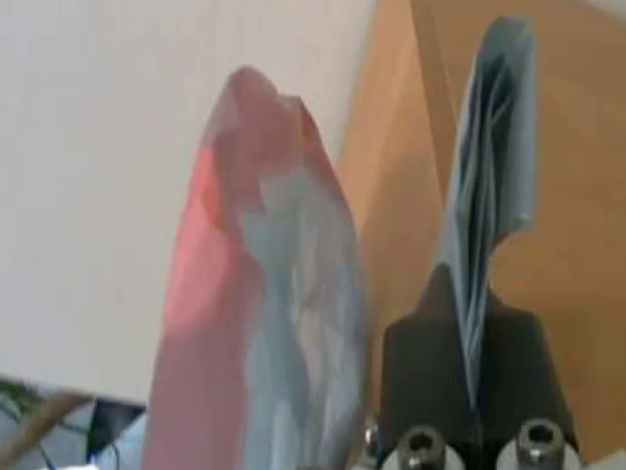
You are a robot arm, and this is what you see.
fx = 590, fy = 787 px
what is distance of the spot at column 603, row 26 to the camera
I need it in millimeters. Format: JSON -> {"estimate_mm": 383}
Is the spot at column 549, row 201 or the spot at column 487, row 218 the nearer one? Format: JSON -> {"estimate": "spot at column 487, row 218"}
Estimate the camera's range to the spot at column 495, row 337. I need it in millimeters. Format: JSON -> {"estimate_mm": 115}
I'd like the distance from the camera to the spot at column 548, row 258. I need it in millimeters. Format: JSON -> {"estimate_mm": 199}
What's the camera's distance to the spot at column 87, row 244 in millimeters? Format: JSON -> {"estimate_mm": 534}
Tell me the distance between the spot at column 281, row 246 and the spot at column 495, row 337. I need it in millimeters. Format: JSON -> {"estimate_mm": 56}
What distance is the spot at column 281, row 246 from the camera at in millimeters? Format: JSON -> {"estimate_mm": 147}
